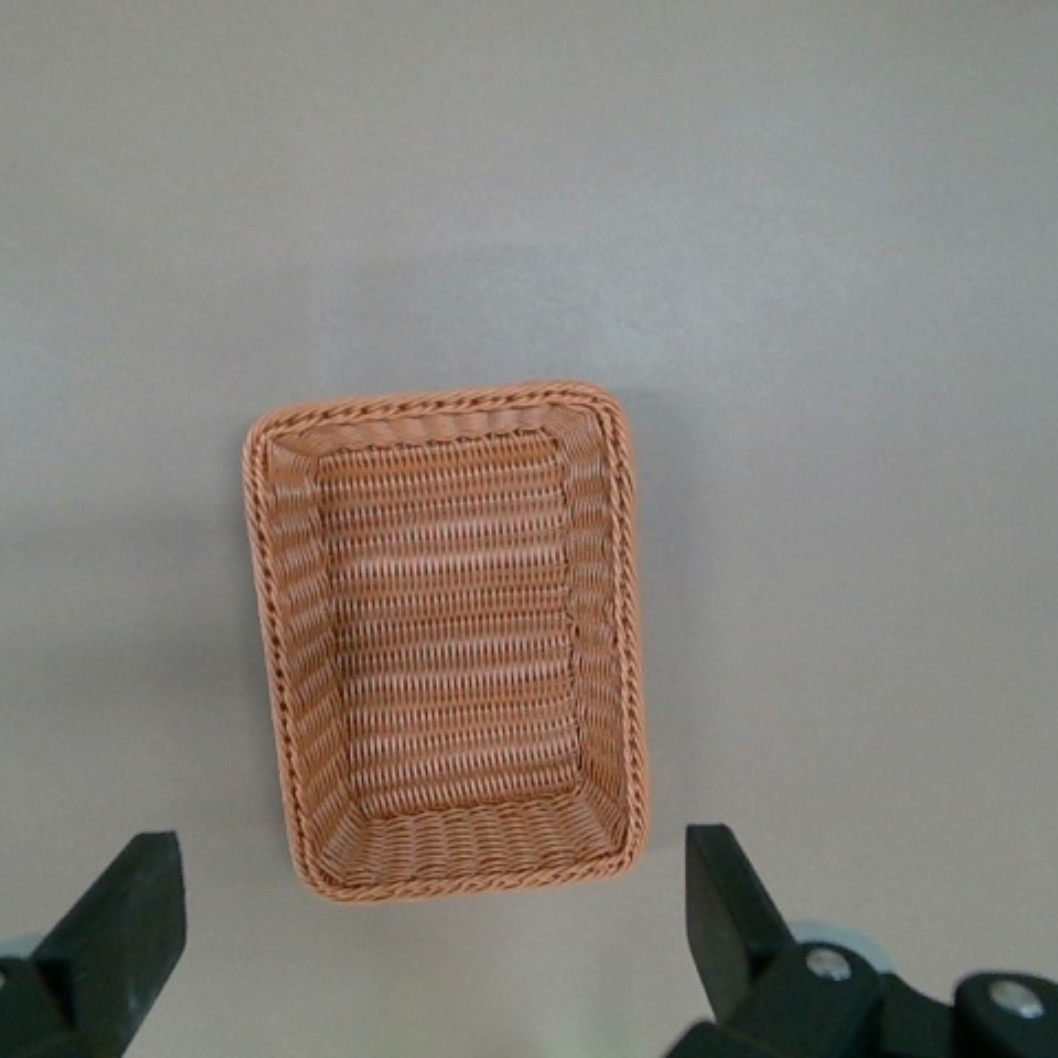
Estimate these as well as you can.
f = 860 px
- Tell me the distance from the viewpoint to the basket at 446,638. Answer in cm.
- It's about 61.2 cm away.
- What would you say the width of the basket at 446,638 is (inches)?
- Approximately 9.5 in.
